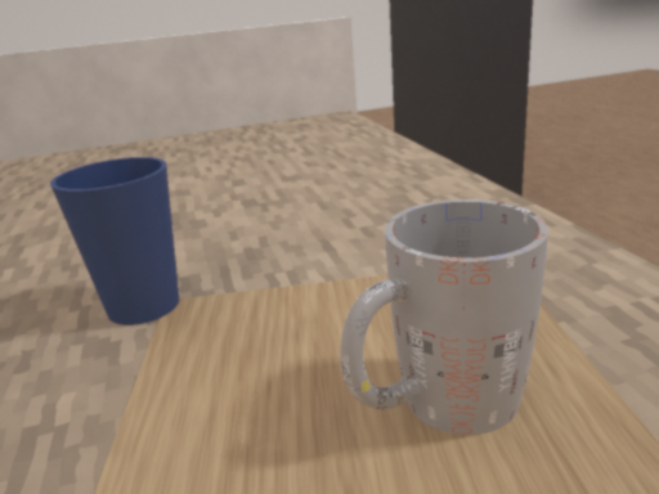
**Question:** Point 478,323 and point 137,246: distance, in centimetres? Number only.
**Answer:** 22.6

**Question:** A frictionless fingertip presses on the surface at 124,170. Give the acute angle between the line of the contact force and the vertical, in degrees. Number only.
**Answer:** 84

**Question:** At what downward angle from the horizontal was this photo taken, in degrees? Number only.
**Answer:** 24

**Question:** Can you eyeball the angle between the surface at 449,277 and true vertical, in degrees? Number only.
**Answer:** 0

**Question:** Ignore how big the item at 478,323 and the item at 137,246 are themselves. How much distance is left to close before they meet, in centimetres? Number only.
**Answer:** 16.5

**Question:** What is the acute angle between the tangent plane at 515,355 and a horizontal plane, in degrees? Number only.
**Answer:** 86

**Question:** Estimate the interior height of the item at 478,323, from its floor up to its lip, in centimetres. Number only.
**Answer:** 8.9

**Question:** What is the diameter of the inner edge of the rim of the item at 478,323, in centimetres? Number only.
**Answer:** 6.4

